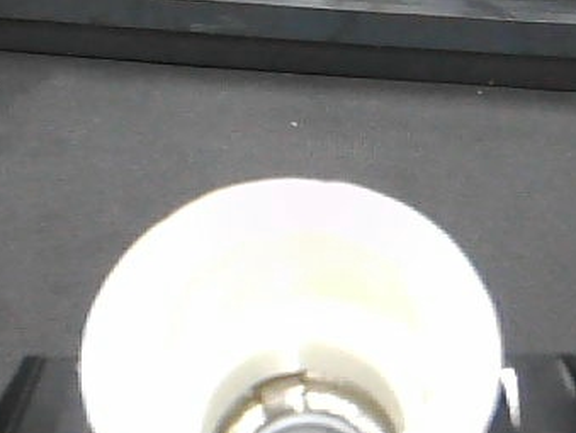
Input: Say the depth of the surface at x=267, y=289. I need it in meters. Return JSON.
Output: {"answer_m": 0.109}
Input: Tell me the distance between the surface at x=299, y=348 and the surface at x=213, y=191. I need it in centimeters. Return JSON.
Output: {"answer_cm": 61.6}
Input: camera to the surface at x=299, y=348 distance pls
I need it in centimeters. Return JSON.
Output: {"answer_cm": 10.7}
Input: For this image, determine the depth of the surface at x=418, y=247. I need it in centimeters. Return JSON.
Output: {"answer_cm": 10.6}
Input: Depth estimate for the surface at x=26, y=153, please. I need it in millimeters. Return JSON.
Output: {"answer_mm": 755}
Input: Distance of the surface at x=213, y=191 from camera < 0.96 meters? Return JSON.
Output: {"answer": true}
